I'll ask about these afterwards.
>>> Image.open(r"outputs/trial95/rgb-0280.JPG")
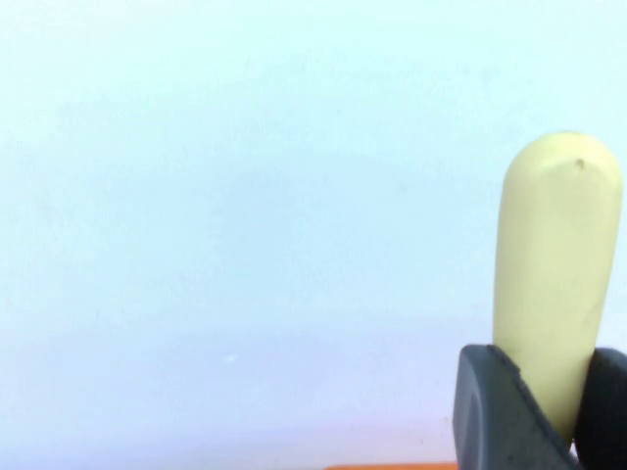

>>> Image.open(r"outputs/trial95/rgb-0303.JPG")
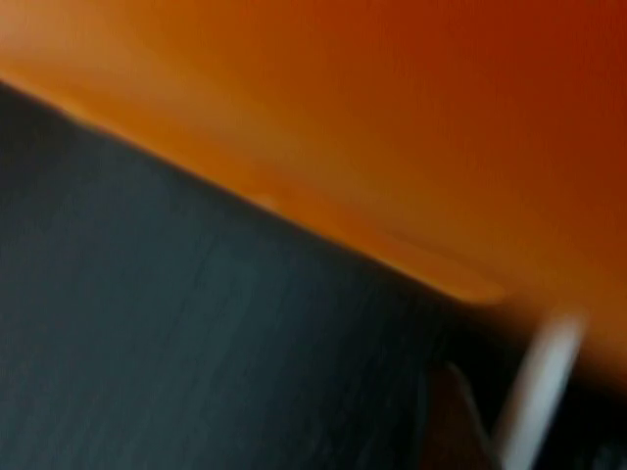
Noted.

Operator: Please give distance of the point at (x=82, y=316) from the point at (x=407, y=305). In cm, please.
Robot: 8.0
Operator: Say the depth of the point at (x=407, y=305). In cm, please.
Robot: 13.3
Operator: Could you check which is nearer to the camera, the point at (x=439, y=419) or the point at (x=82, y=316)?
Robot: point at (x=439, y=419)
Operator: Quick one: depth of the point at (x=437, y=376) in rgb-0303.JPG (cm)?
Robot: 9.9
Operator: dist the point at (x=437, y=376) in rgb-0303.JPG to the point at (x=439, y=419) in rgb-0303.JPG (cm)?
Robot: 1.6
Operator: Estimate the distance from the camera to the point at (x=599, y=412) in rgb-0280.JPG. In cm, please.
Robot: 10.5
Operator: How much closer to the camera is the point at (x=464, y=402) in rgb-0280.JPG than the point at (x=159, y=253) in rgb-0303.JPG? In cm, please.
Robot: 4.0
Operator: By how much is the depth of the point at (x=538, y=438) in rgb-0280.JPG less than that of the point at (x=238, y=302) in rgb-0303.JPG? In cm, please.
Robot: 6.2
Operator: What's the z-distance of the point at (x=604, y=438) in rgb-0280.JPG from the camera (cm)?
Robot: 10.3
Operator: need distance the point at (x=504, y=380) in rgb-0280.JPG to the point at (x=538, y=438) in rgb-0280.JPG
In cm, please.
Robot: 1.6
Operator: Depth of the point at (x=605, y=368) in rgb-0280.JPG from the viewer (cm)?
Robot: 10.3
